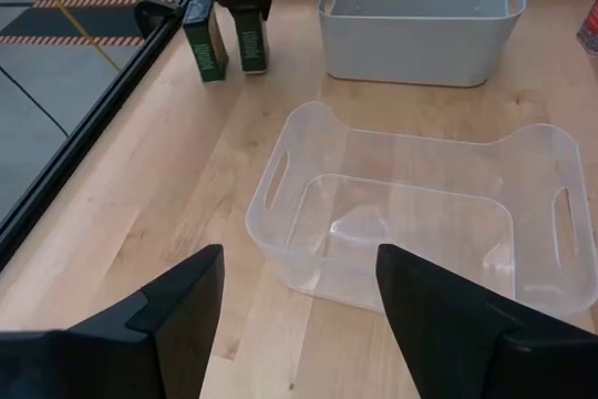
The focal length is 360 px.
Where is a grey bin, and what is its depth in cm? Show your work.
Pixel: (423, 42)
Edge pixels: (323, 43), (504, 43)
Span in the image = 504 - 323 = 181 px
Physical span ≈ 17.5 cm
Distance = focal length · physical span / span in the image = 360 · 17.5 / 181 = 34.8 cm
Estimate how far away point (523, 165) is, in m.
0.28
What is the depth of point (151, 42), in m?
0.53
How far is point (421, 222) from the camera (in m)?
0.30
